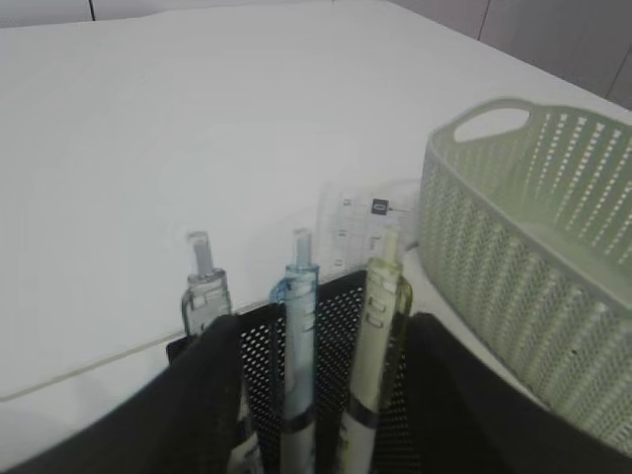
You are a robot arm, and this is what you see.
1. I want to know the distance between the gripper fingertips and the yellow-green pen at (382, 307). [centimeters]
Something like 3.3cm.
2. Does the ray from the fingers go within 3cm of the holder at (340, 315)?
yes
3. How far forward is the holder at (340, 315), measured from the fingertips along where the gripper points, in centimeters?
4.4cm from the fingertips.
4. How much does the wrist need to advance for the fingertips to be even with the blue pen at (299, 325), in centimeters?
Approx. 3.0cm.
